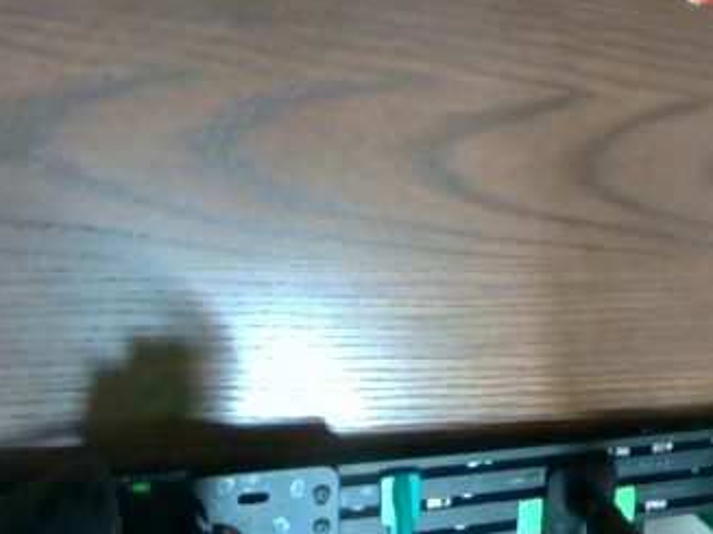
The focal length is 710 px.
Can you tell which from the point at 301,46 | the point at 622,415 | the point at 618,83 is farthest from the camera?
the point at 622,415

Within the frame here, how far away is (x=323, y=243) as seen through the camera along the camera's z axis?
1.273ft

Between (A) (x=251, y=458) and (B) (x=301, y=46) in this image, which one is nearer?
(B) (x=301, y=46)

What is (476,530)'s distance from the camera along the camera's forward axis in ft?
1.373

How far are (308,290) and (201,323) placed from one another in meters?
0.058

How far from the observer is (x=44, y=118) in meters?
0.356

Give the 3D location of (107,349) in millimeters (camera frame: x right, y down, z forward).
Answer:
(-125, 42, 383)

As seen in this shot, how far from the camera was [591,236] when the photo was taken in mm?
411

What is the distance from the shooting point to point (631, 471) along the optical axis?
42.3cm

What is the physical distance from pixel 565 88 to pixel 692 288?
155 millimetres

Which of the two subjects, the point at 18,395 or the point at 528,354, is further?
the point at 528,354

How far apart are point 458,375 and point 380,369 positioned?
0.047m

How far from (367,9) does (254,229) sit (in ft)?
0.423

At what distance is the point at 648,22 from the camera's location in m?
0.389

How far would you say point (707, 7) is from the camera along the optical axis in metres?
0.392

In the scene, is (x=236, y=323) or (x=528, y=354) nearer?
(x=236, y=323)

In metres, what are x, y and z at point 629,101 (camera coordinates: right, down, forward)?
(0.160, -0.097, 0.397)

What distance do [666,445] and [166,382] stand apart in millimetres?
297

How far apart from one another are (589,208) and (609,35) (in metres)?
0.100

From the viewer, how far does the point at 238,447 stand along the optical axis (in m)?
0.404

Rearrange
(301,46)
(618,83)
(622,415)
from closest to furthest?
(301,46) < (618,83) < (622,415)

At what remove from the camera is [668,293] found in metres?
0.426

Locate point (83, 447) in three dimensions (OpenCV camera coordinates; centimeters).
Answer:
(-14.0, 9.4, 39.1)
